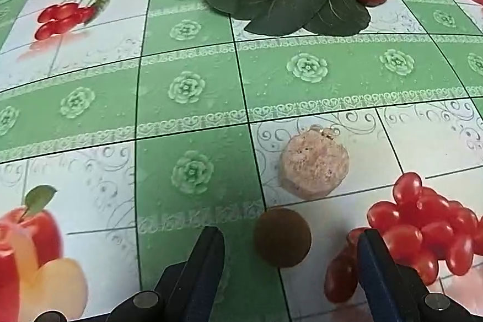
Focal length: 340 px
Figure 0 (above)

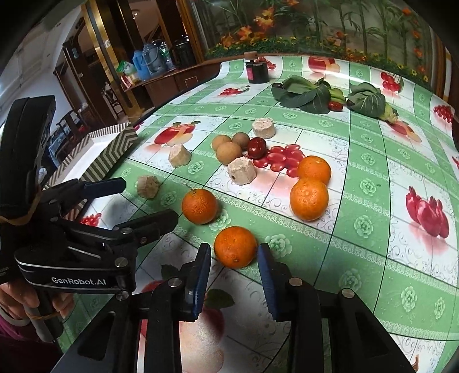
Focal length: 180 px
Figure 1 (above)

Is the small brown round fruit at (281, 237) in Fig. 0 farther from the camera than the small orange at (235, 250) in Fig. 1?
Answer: Yes.
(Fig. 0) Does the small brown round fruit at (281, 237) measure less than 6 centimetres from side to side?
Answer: Yes.
